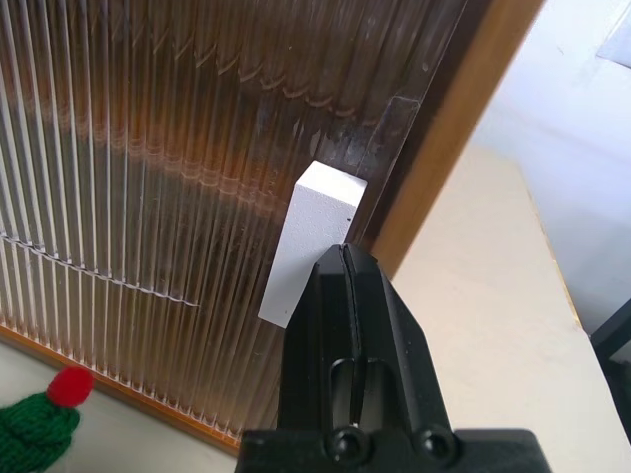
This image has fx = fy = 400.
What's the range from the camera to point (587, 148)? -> The z-distance from the camera to point (587, 148) is 0.738 m.
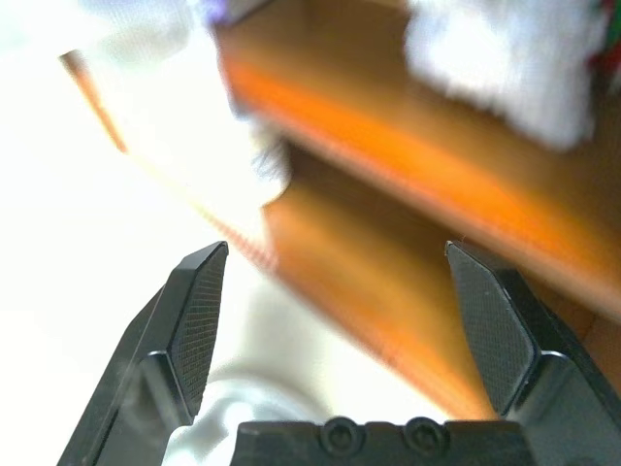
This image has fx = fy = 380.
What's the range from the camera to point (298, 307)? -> The z-distance from the camera to point (298, 307) is 0.305 m.
